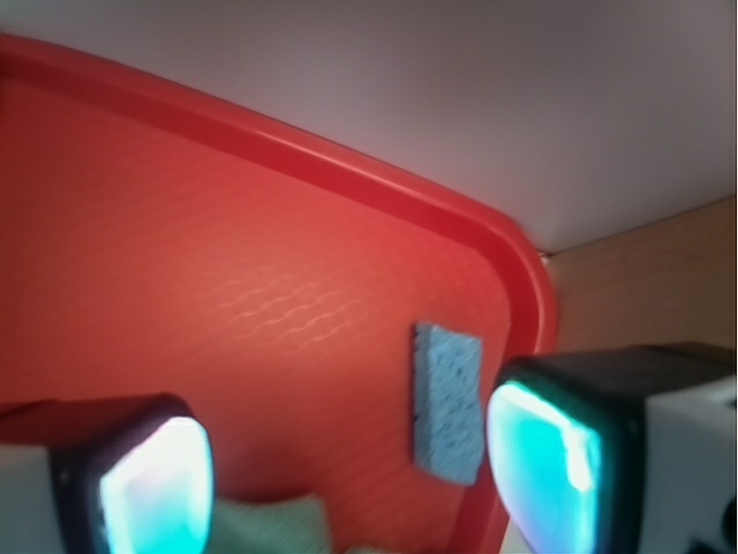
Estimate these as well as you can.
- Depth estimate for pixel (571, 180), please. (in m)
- That's 0.159 m.
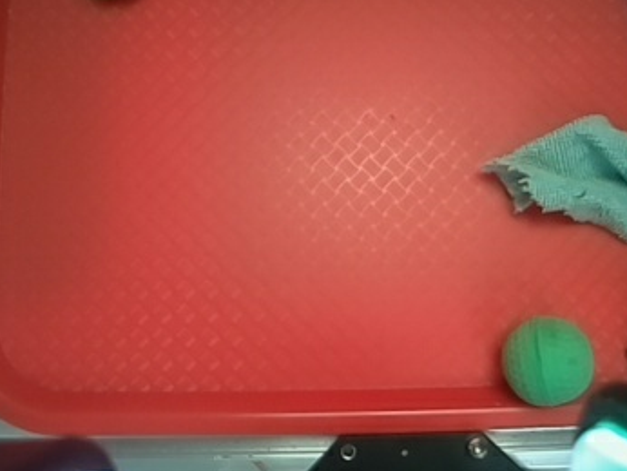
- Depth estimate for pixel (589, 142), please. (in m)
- That's 0.273 m.
